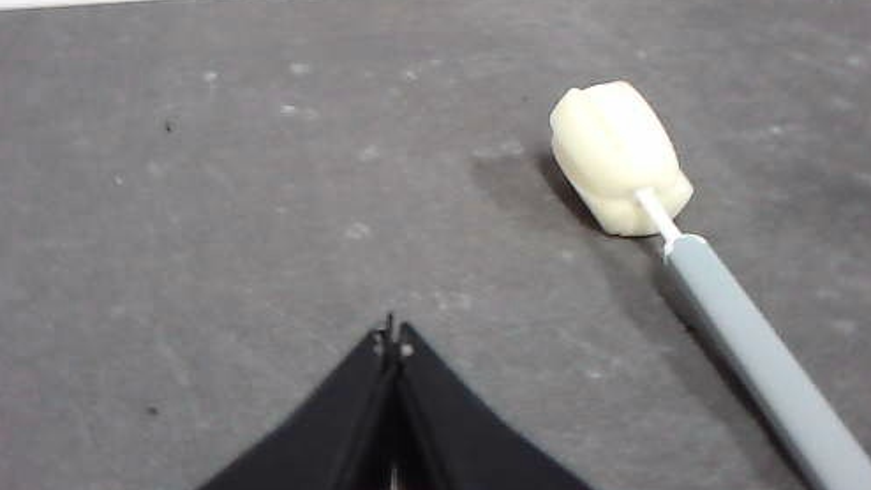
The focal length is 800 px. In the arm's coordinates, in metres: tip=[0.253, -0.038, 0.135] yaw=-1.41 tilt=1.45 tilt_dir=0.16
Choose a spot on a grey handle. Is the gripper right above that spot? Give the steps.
Grey handle: pixel (820, 441)
Going straight down, the gripper lands: below the image
Offset right in the image ≈ 0.144 m
Offset up in the image ≈ 0.092 m
Image right, in the arm's axes = (cos(yaw), sin(yaw)) = (cos(-1.41), sin(-1.41)) = (0.160, -0.987)
Image up, in the arm's axes = (-sin(yaw), cos(yaw)) = (0.987, 0.160)
Move = offset right × image right + offset up × image up = 0.144 × (0.160, -0.987) + 0.092 × (0.987, 0.160) = (0.114, -0.127) m
Goal = tip + move = (0.253, -0.038) + (0.114, -0.127) = (0.367, -0.165) m
Distance to move = √(0.114² + (-0.127)²) = 0.171 m
Lined up (within 0.02 m)? 0.171 ≥ 0.02, so no
